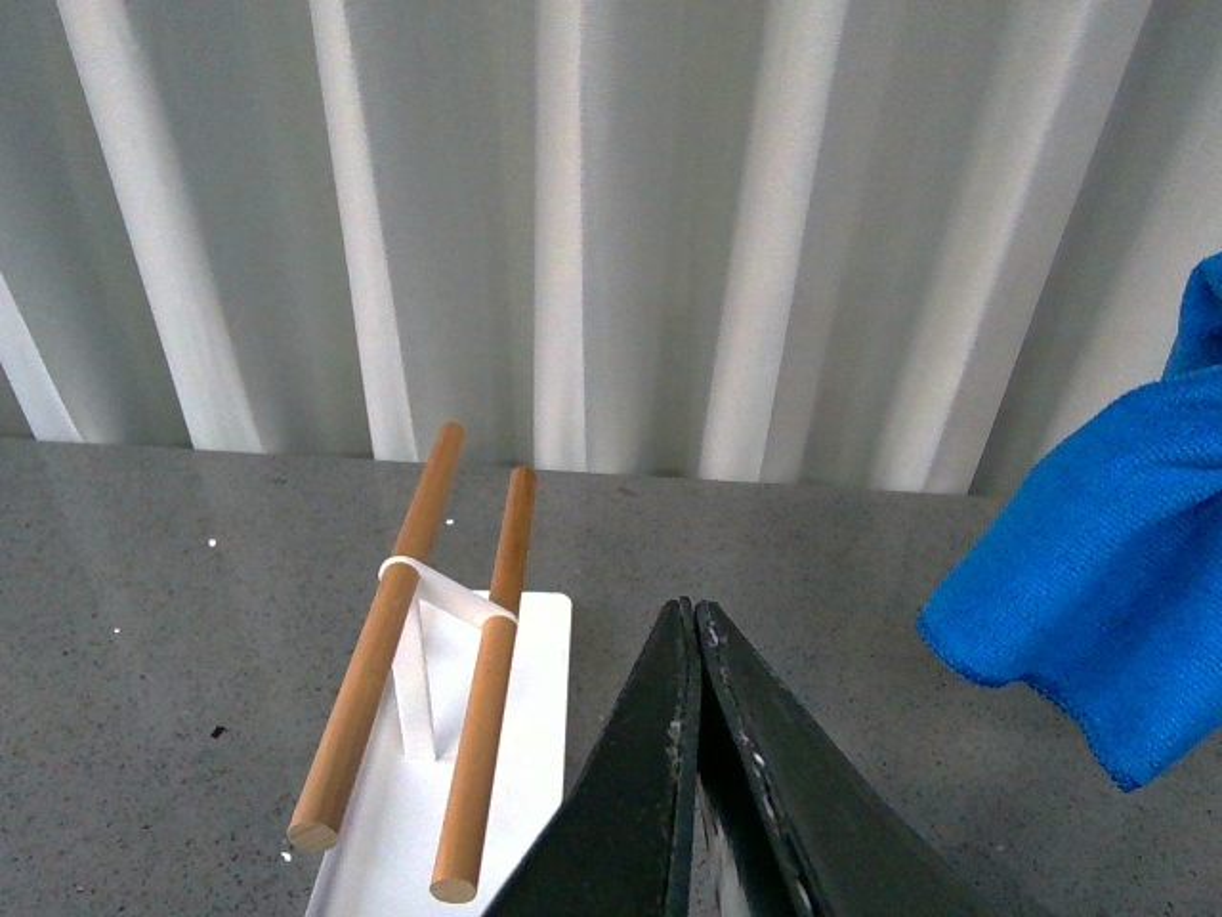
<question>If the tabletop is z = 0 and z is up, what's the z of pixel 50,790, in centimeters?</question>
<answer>About 0.0 cm</answer>
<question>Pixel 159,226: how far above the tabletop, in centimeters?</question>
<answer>About 19.6 cm</answer>
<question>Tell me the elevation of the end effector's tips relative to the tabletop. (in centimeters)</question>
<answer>About 27.4 cm</answer>
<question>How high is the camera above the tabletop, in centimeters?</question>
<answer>About 34.5 cm</answer>
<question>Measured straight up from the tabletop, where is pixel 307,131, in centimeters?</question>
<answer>About 25.8 cm</answer>
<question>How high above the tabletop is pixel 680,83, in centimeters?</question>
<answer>About 30.4 cm</answer>
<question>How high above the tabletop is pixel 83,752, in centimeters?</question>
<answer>About 0.0 cm</answer>
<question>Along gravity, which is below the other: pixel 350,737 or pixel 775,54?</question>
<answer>Pixel 350,737</answer>
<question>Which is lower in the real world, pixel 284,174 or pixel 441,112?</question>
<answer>Pixel 284,174</answer>
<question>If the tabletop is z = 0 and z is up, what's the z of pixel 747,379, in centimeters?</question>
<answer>About 9.8 cm</answer>
